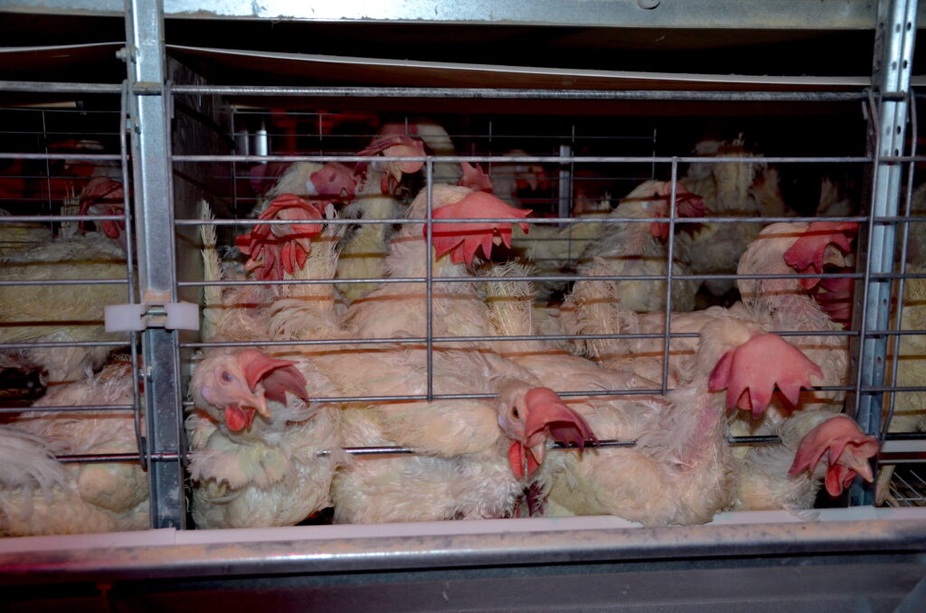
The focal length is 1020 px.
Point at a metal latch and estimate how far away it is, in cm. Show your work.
Pixel: (151, 316)
Edge pixels: (104, 317), (198, 315)
Size in pixels = √((198 - 104)² + (317 - 315)²) = 94 px
Actual size ≈ 7.5 cm
Depth = focal length · actual size / size in pixels = 1020 · 7.5 / 94 = 81.4 cm
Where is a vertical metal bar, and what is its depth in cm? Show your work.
Pixel: (129, 277)
Edge pixels: (124, 82), (144, 468)
Size in pixels = √((144 - 124)² + (468 - 82)²) = 387 px
Actual size ≈ 30.2 cm
Depth = focal length · actual size / size in pixels = 1020 · 30.2 / 387 = 79.6 cm
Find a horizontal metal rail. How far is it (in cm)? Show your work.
Pixel: (525, 94)
Edge pixels: (153, 89), (897, 94)
Size in pixels = √((897 - 153)² + (94 - 89)²) = 744 px
Actual size ≈ 61.2 cm
Depth = focal length · actual size / size in pixels = 1020 · 61.2 / 744 = 83.9 cm
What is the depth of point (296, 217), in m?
1.043
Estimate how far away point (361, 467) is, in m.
0.925
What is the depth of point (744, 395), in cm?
83.2
